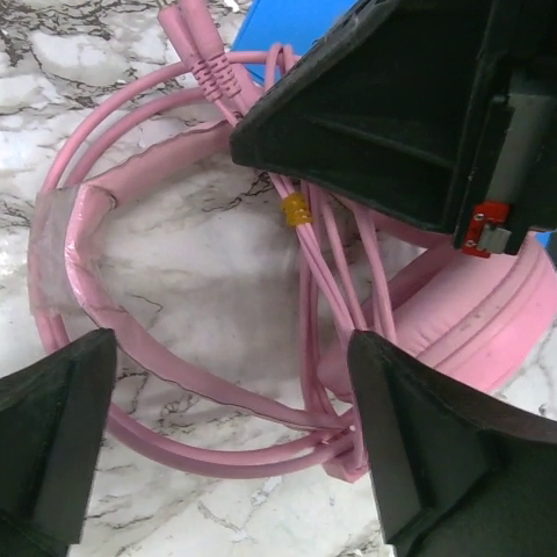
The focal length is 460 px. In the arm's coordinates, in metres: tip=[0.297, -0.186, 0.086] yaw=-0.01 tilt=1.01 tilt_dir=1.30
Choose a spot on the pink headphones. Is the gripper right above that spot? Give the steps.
Pink headphones: pixel (471, 316)
Going straight down, the gripper lands at: (181, 336)
Gap right in the image ~ 0.073 m
Gap up in the image ~ 0.008 m
Image right, in the arm's axes = (cos(yaw), sin(yaw)) = (cos(-0.01), sin(-0.01)) = (1.000, -0.010)
Image up, in the arm's axes = (-sin(yaw), cos(yaw)) = (0.010, 1.000)
Move = gap right * image right + gap up * image up = 0.073 * (1.000, -0.010) + 0.008 * (0.010, 1.000) = (0.073, 0.007) m
New position = tip + move = (0.297, -0.186) + (0.073, 0.007) = (0.370, -0.179) m
Length of the move = sqrt(0.073**2 + 0.007**2) = 0.073 m
Lined up (within 0.02 m)? 0.073 >= 0.02, so no
